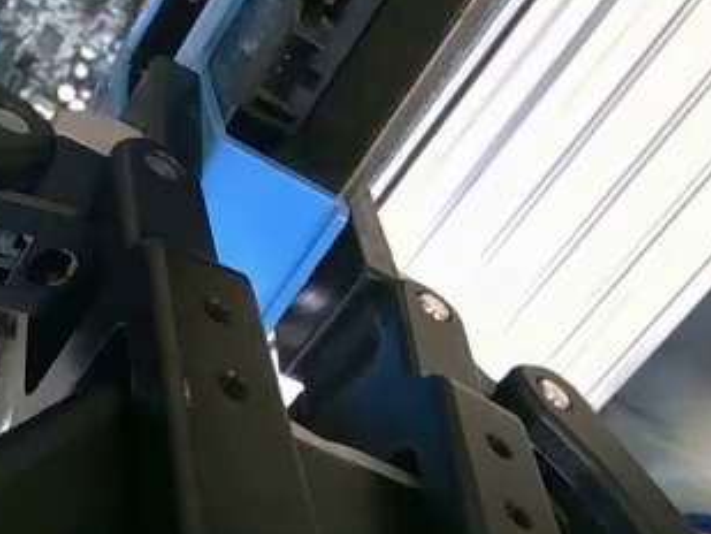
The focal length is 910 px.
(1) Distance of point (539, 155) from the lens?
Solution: About 53.6 cm.
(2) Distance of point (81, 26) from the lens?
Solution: About 43.0 cm.
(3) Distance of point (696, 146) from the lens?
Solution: About 55.2 cm.
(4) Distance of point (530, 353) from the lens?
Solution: About 60.0 cm.
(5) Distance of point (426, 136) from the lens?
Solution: About 52.0 cm.
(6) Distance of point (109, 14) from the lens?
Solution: About 43.0 cm.
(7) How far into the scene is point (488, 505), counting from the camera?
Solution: About 8.8 cm.
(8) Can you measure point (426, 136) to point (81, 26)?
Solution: About 20.1 cm.
